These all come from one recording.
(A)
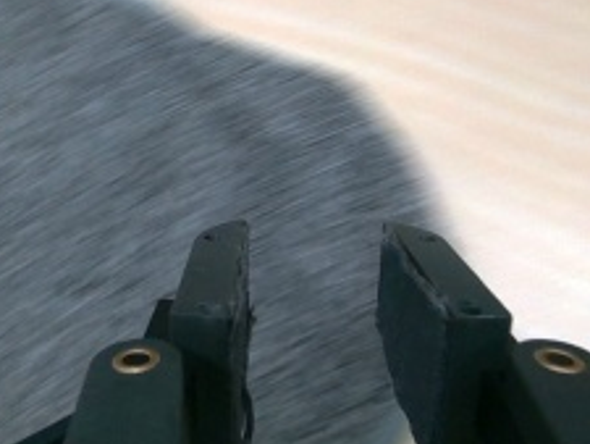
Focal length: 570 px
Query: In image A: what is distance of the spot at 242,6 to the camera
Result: Approximately 22.4 centimeters.
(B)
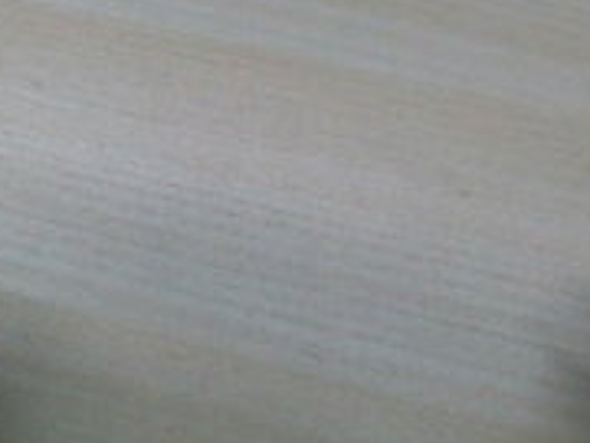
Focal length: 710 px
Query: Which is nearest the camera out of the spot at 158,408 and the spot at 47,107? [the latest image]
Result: The spot at 158,408.
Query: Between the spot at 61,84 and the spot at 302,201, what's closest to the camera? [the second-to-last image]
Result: The spot at 302,201.
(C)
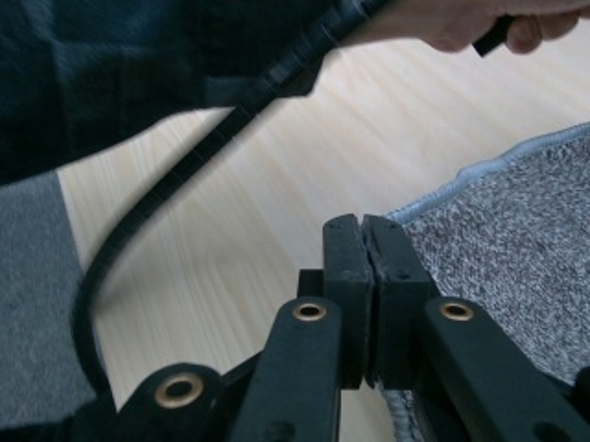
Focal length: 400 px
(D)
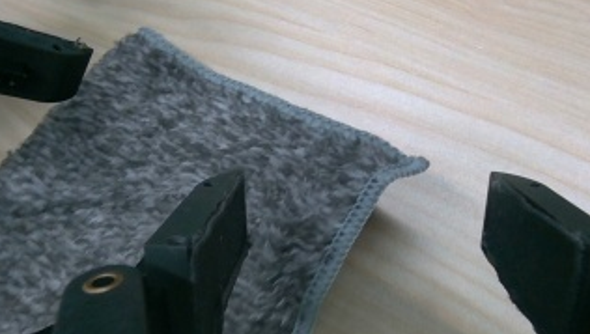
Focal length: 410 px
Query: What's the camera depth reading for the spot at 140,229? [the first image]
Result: Approximately 17.6 centimeters.
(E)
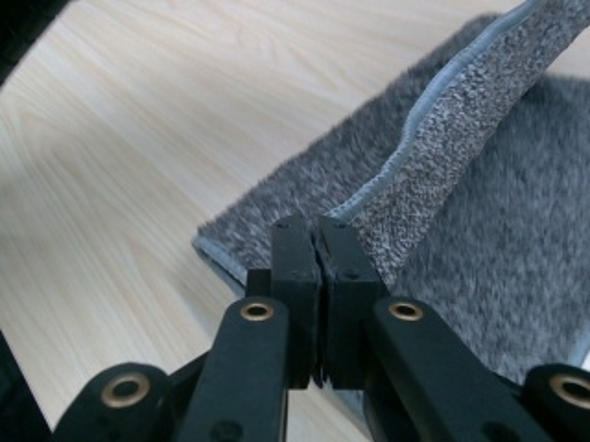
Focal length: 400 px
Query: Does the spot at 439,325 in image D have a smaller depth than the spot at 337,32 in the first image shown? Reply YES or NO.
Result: YES.
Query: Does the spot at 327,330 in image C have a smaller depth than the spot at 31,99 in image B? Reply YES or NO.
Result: YES.
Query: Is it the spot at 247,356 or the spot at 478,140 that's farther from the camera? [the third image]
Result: The spot at 478,140.
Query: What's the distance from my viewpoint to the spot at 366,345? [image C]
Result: Approximately 8.1 centimeters.
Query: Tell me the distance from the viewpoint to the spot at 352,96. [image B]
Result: Approximately 13.3 centimeters.
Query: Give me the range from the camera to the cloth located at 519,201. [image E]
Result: Approximately 21.4 centimeters.
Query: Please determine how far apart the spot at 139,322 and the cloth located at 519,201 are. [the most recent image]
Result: Approximately 19.8 centimeters.
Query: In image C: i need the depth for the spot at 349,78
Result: Approximately 36.7 centimeters.
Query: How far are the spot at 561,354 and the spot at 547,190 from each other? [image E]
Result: Approximately 9.2 centimeters.
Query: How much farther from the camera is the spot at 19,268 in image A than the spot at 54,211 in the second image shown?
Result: 5.6 centimeters.
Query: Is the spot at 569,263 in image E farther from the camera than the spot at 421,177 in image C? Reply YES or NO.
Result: NO.
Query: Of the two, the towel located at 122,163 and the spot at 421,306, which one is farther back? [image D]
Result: The towel located at 122,163.
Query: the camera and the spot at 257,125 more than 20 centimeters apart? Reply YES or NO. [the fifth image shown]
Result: YES.
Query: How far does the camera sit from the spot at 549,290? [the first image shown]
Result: Approximately 15.9 centimeters.
